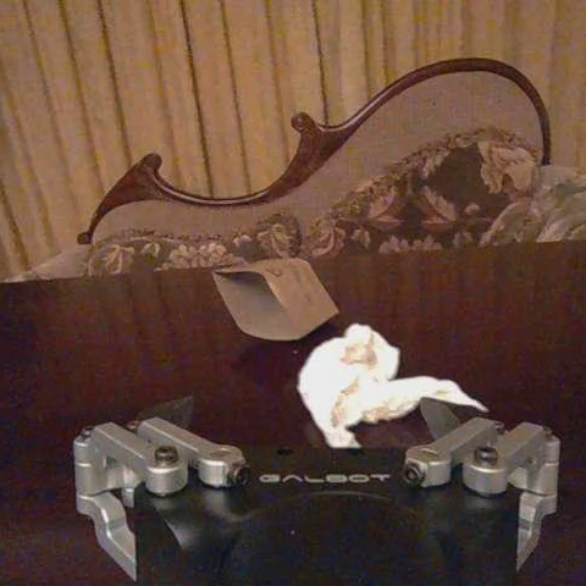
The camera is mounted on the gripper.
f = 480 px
the paper at column 259, row 292 how wide
In m, please. Tell me briefly.
=> Just about 0.078 metres.
distance camera the paper at column 259, row 292
In m, please. Tell me briefly.
=> 0.416 metres from the camera.
